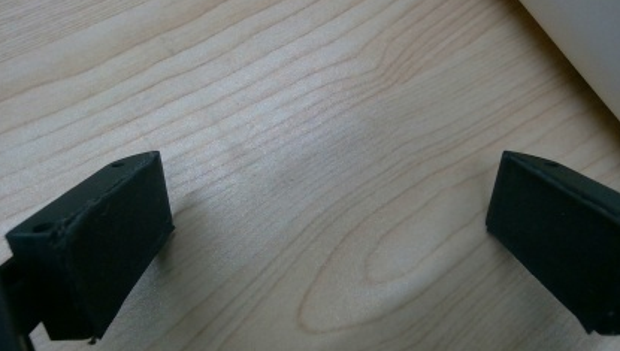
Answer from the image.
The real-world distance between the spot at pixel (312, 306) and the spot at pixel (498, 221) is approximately 5.6 cm.
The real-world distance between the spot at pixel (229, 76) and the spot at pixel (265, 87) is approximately 1.4 cm.
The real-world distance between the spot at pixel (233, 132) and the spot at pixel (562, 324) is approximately 11.2 cm.
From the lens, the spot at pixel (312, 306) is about 9.0 cm away.
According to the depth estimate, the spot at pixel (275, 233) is 9.7 cm from the camera.
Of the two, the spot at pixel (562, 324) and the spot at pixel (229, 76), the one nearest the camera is the spot at pixel (562, 324).
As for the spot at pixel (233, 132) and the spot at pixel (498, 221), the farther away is the spot at pixel (233, 132).
